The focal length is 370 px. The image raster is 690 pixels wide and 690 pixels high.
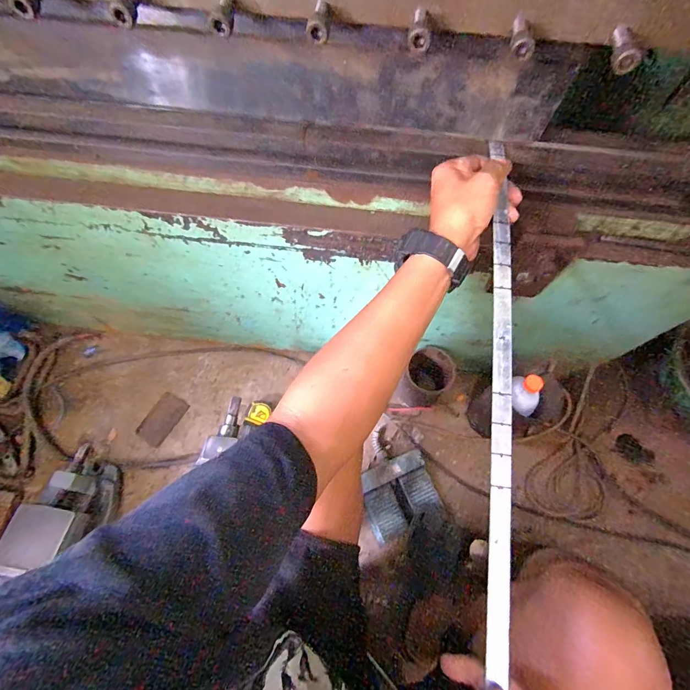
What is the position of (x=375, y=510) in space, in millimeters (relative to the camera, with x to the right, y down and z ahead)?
(67, 365, 820)

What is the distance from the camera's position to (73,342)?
942 mm

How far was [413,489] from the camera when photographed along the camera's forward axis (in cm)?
82.3

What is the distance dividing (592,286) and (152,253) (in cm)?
68.5

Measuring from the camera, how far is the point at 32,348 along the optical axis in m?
0.906

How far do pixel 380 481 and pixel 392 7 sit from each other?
786 mm

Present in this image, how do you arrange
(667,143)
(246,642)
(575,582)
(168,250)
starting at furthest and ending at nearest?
(168,250) > (667,143) > (575,582) > (246,642)

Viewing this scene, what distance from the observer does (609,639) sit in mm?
314

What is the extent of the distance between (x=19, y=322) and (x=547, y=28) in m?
1.087

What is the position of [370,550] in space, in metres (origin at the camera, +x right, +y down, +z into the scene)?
(0.054, 0.442, 0.800)

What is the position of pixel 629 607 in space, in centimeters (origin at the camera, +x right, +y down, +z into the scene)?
(24.7, 22.8, 32.4)

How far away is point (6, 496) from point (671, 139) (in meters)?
1.296

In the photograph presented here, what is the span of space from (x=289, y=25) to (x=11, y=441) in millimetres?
1001

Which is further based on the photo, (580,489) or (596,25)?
(580,489)

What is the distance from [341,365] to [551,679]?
31.3 cm

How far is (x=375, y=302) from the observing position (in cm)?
36.5

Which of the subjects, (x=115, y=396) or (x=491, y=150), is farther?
(x=115, y=396)

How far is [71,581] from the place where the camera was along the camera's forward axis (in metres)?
0.186

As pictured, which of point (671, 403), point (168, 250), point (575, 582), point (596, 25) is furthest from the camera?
point (671, 403)

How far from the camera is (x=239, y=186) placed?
50.3cm

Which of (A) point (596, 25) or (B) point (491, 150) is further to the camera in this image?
(B) point (491, 150)

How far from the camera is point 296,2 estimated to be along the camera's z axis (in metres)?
0.310

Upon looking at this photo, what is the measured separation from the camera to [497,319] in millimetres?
343
